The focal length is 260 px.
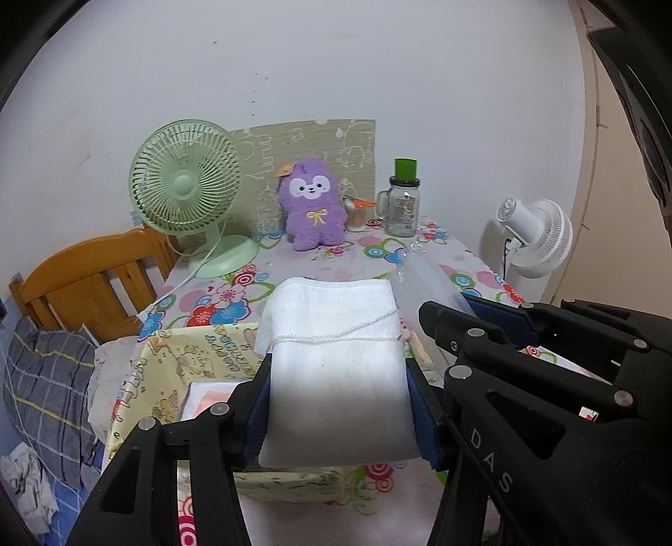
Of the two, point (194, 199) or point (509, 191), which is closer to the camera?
point (194, 199)

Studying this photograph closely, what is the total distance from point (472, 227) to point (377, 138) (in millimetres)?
473

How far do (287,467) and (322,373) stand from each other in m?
0.04

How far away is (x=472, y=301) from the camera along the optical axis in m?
0.13

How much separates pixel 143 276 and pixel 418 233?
30.88 inches

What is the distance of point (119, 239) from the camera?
1.667 ft

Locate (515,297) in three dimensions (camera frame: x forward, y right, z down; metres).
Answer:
(0.410, 0.337, 0.006)

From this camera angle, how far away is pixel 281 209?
2.120ft

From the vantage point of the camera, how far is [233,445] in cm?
6.4

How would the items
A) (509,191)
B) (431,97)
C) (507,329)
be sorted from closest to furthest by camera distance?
(507,329) → (431,97) → (509,191)

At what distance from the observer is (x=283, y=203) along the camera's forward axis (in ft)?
1.84

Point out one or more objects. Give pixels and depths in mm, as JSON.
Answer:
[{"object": "yellow patterned fabric box", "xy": [164, 378], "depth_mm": 230}, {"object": "folded white towel", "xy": [336, 357], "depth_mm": 105}]

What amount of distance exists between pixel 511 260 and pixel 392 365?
86.1cm

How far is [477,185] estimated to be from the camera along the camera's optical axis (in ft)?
2.37

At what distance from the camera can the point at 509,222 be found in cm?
65.3

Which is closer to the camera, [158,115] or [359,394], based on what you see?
[359,394]

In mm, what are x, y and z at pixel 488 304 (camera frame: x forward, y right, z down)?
(117, 77, 5)

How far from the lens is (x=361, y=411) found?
0.09 metres
